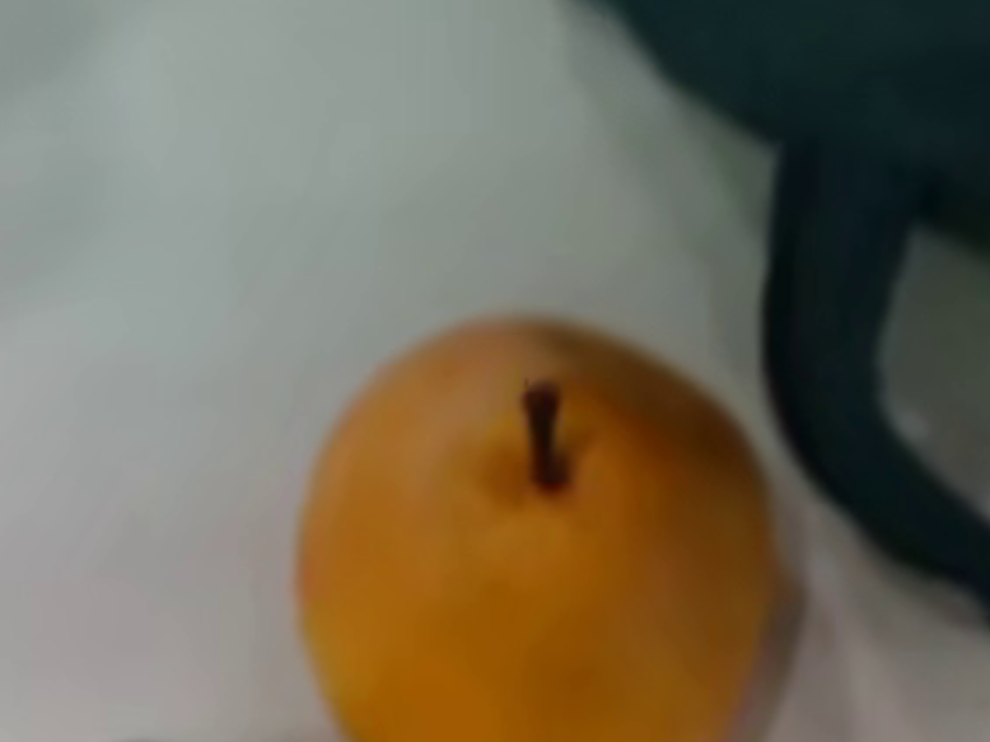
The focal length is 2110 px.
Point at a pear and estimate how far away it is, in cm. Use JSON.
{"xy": [536, 575], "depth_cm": 28.4}
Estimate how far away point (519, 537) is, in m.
0.284
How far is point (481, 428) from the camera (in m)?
0.294
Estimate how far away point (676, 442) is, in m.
0.300
